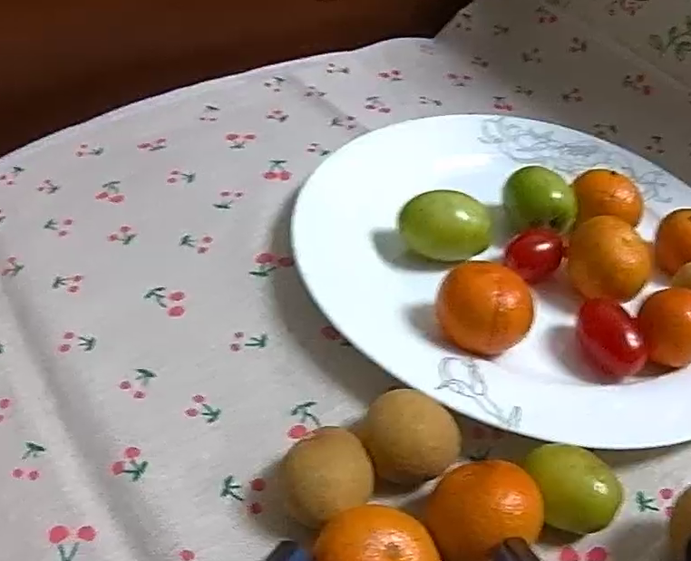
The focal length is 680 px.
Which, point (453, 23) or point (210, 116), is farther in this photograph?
point (453, 23)

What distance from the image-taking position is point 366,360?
0.227 meters

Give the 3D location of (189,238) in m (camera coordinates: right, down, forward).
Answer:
(-0.064, -0.018, 0.274)

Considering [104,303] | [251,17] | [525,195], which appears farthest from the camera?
[251,17]

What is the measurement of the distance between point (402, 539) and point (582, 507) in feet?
0.176

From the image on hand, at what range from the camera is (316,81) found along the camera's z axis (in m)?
0.382

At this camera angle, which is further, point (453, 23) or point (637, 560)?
point (453, 23)

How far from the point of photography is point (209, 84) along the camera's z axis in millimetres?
373

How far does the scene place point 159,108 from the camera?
13.98 inches

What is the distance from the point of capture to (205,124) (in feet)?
1.131

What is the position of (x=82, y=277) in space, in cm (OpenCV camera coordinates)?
(-10.3, -0.4, 25.3)

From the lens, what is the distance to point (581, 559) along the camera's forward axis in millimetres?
173

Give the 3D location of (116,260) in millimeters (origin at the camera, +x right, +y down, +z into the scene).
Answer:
(-92, -10, 262)

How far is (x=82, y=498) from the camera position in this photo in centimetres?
18.2

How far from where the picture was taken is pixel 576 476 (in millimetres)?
172

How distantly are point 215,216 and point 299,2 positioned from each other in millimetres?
188

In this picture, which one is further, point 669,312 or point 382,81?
point 382,81

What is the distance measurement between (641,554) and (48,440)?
18.6cm

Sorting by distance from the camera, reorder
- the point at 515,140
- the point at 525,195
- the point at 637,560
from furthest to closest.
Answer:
the point at 515,140 > the point at 525,195 > the point at 637,560

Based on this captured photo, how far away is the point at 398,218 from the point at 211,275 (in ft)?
0.244

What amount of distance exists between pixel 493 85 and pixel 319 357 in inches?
9.95

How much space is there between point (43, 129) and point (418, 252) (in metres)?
0.249

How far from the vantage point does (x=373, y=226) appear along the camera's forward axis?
27.1 centimetres
